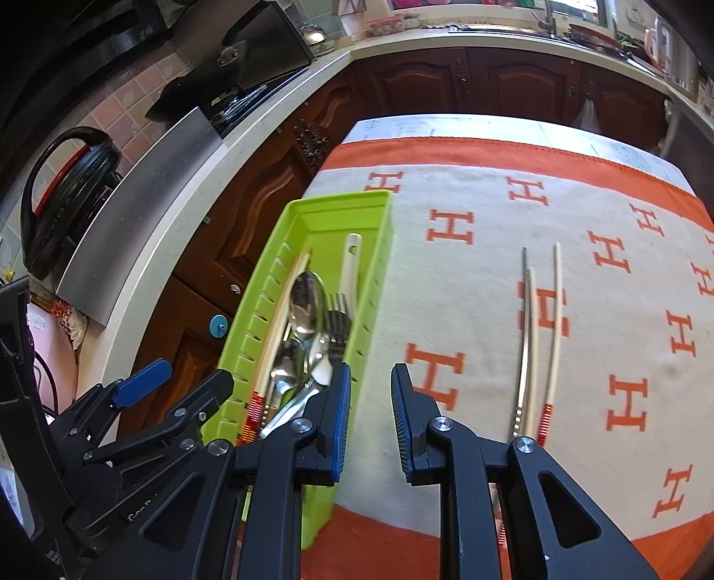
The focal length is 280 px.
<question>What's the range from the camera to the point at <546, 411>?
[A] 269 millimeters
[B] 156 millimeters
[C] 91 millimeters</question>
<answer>B</answer>
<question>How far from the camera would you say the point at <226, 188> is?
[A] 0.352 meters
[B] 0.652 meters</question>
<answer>A</answer>
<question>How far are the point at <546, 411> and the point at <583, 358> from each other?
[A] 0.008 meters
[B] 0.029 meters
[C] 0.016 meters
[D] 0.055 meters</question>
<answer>D</answer>
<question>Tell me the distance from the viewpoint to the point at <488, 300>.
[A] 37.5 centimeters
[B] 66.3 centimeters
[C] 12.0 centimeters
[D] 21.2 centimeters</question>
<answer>D</answer>
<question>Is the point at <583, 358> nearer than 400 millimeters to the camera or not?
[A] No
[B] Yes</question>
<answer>B</answer>
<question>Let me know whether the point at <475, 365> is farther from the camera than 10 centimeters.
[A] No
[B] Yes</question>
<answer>B</answer>
